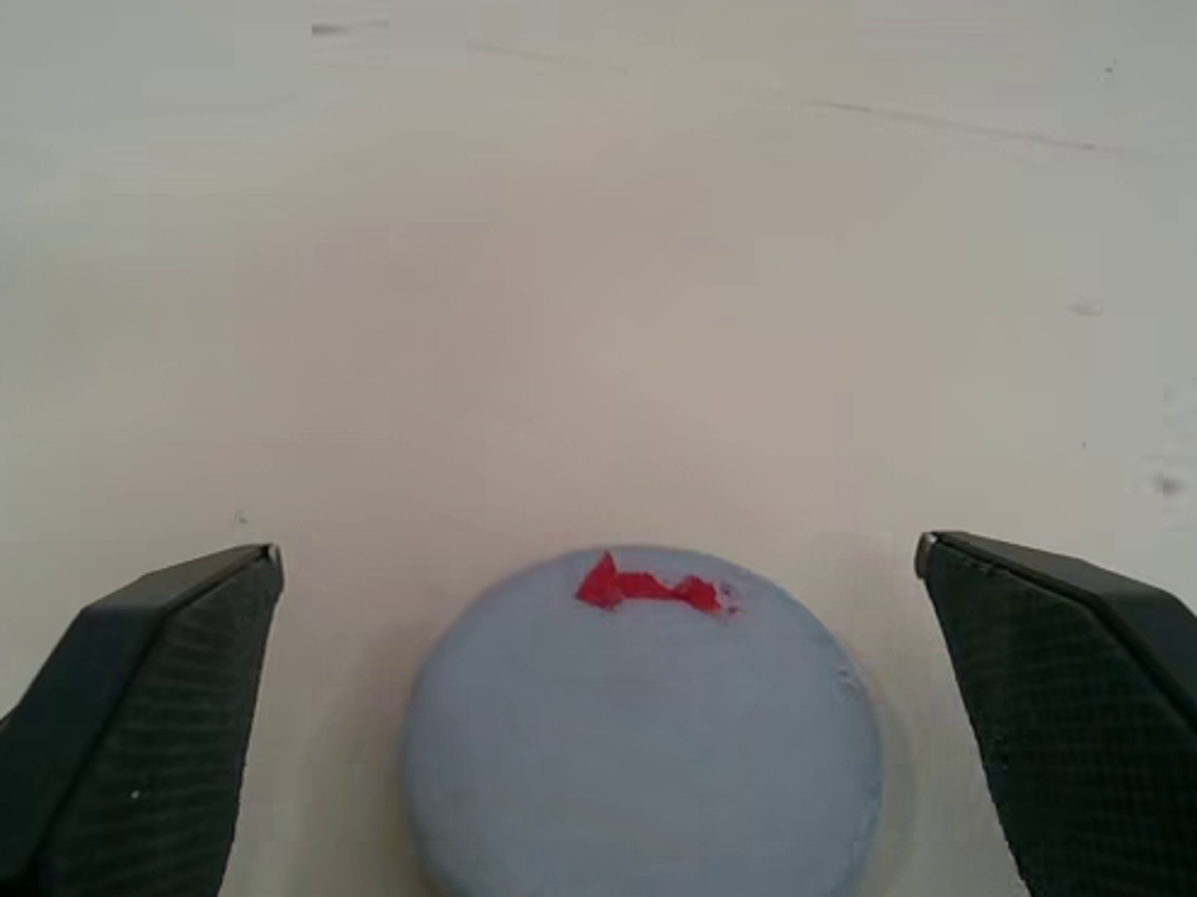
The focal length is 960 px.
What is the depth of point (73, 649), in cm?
6.9
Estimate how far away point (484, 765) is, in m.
0.09
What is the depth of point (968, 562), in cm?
8.9
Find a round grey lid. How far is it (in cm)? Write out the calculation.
Position in the image: (649, 772)
Endpoints: (402, 776), (883, 776)
Size in pixels = 883 - 402 = 481 px
Real size: about 4.5 cm
Depth = focal length * real size / size in pixels = 960 * 4.5 / 481 = 9.0 cm
